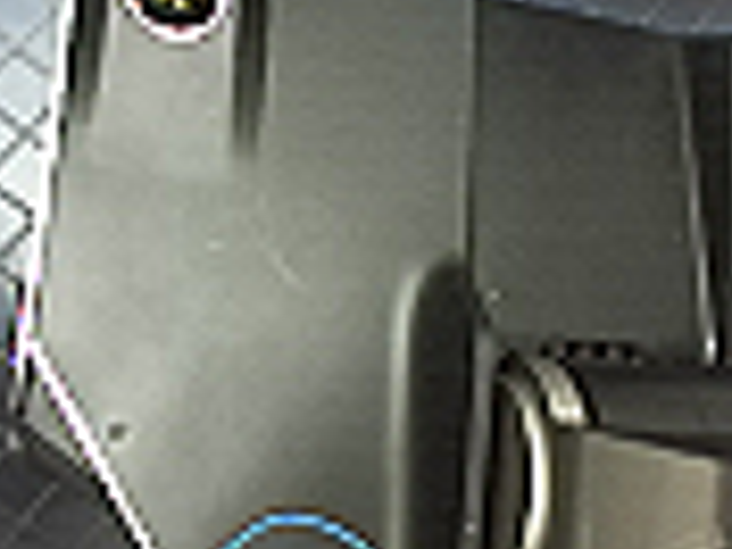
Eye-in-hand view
**Question:** what depth is pixel 719,328 at
**Answer:** 19.1 in.

**Question:** From this vantage point, how far off is pixel 386,103?
**Answer:** 17.4 in.

**Question:** What's the distance from my viewpoint to pixel 178,12?
**Answer:** 16.2 in.

**Question:** Depth-wise, which is further back, pixel 603,203 or pixel 245,386?
**Answer:** Pixel 603,203.

**Question:** For this image, determine the depth of pixel 378,519.
**Answer:** 15.6 in.

